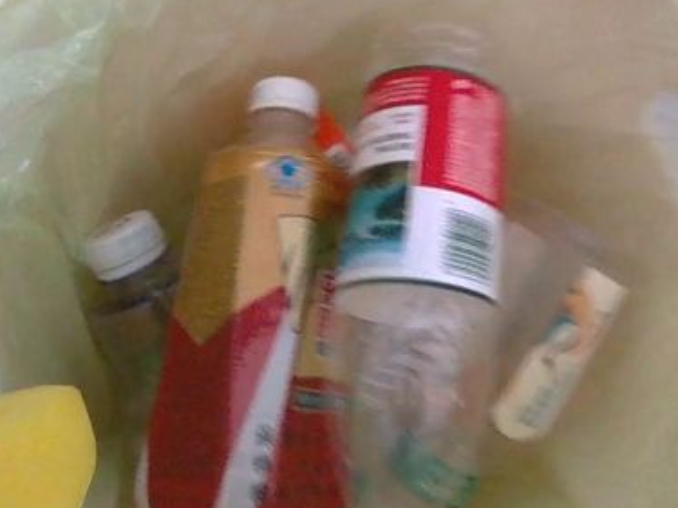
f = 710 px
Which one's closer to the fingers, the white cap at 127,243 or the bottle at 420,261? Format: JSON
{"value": "bottle"}
